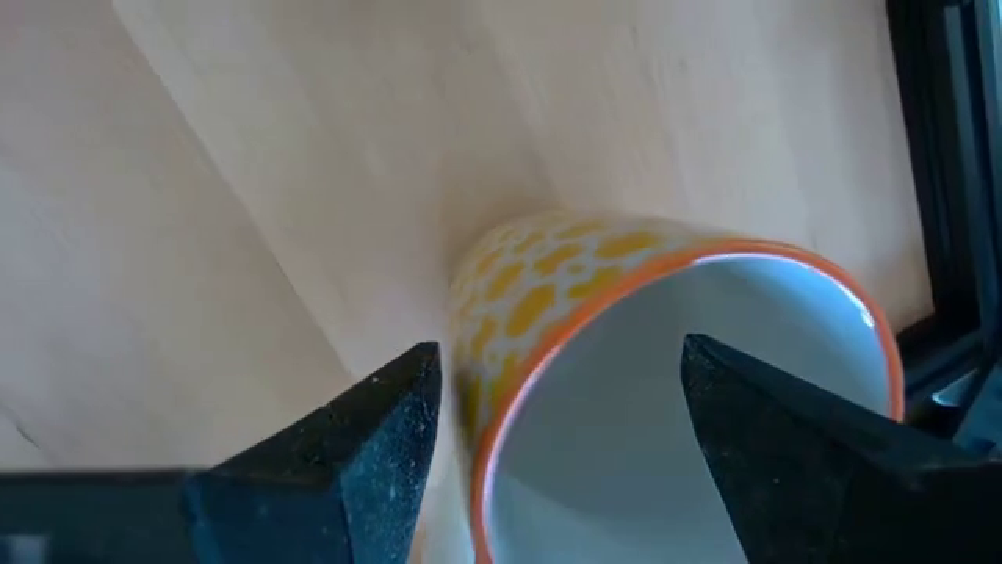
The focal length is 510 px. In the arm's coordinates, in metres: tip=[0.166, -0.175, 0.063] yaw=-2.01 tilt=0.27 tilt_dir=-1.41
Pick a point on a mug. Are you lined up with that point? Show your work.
Mug: at (583, 292)
Going straight down, the gripper lands at: (481, 291)
Offset right in the picture: about -0.003 m
Offset up in the picture: about 0.022 m
Picture right, in the arm's axes = (cos(yaw), sin(yaw)) = (cos(-2.01), sin(-2.01)) = (-0.425, -0.905)
Picture up, in the arm's axes = (-sin(yaw), cos(yaw)) = (0.905, -0.425)
Move = offset right * picture right + offset up * picture up = -0.003 * (-0.425, -0.905) + 0.022 * (0.905, -0.425) = (0.021, -0.007) m
Target = tip + move = (0.166, -0.175) + (0.021, -0.007) = (0.187, -0.182) m
Length of the move = sqrt(0.021^2 + (-0.007)^2) = 0.022 m
Lined up (within 0.02 m)? 0.022 >= 0.02, so no
